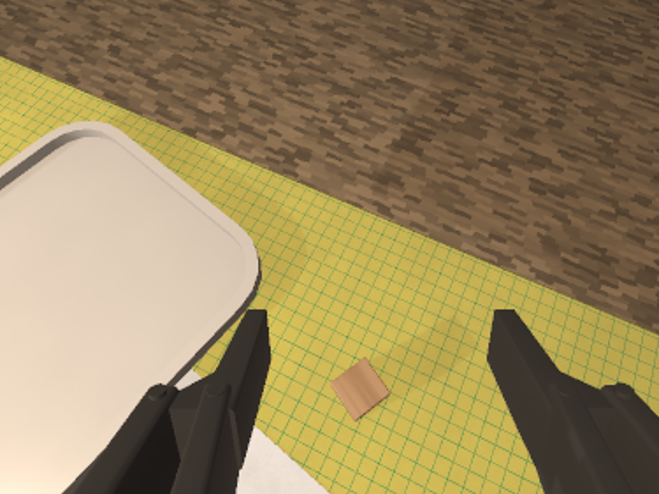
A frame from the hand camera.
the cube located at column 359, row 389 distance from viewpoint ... 8 inches
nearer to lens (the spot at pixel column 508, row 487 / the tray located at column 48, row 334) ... the spot at pixel column 508, row 487
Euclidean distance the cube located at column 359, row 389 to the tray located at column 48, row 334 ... 7 inches
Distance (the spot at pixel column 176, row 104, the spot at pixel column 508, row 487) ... 54 inches
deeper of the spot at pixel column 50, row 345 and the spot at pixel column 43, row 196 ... the spot at pixel column 43, row 196
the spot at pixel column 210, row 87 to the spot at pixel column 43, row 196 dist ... 47 inches
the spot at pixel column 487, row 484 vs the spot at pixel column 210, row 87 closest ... the spot at pixel column 487, row 484
